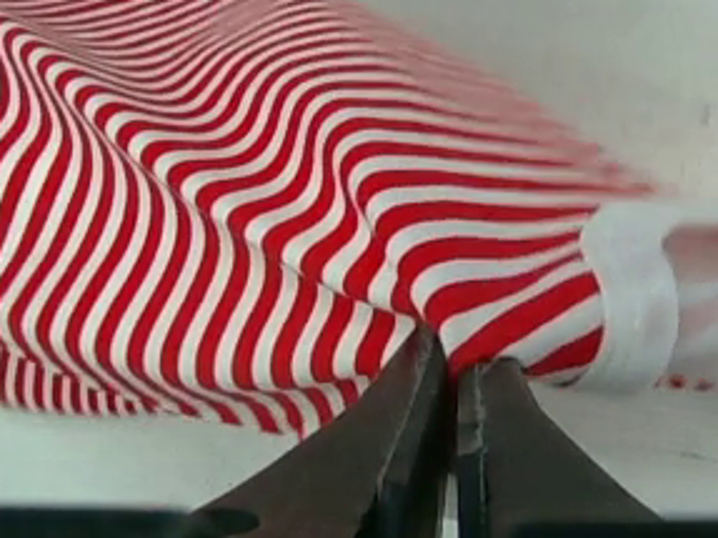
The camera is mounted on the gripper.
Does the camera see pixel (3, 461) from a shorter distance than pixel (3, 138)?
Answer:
No.
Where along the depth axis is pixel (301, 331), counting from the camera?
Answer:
Around 27.9cm.
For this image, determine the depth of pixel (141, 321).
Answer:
Around 31.3cm.
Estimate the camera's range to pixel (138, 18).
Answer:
Around 36.4cm.
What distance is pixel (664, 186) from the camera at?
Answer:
Around 35.7cm.
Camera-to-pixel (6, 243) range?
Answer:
Around 33.9cm.
